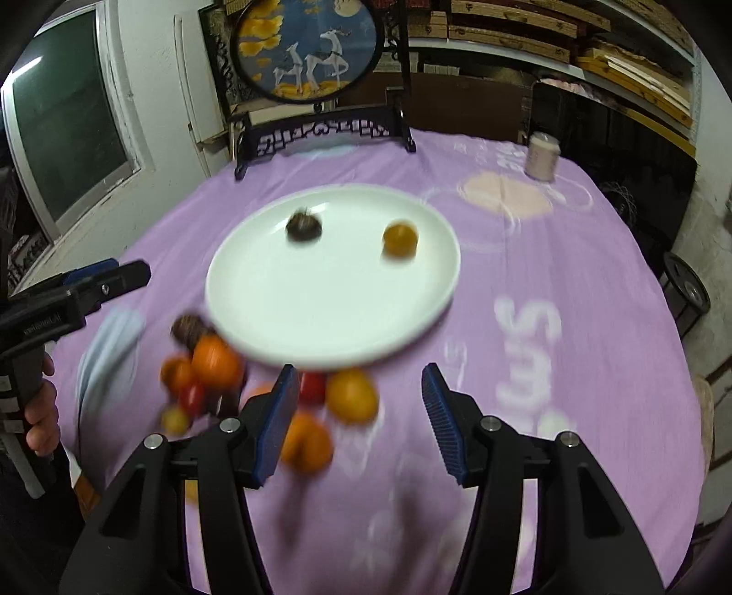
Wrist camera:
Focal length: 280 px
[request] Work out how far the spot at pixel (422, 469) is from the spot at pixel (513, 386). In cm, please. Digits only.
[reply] 9.7
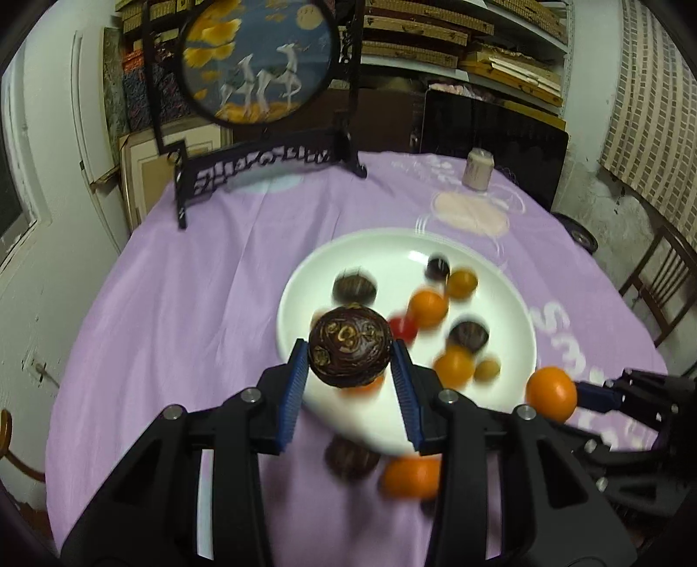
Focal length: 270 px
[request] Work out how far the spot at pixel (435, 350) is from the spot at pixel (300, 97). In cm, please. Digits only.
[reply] 47.9
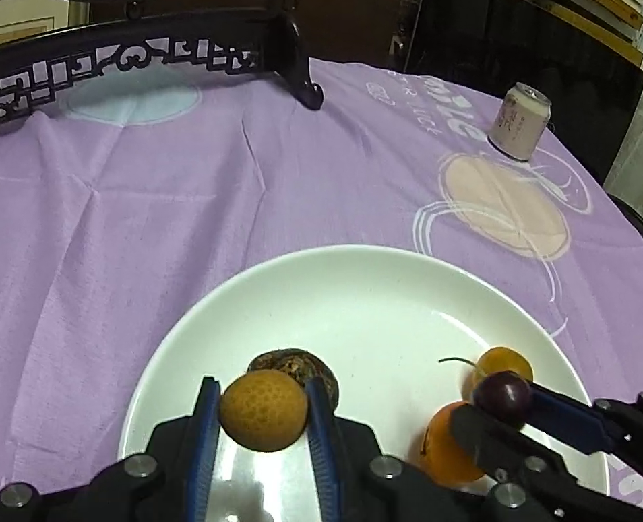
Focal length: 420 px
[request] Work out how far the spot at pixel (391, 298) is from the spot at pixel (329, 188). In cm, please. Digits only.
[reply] 12.8
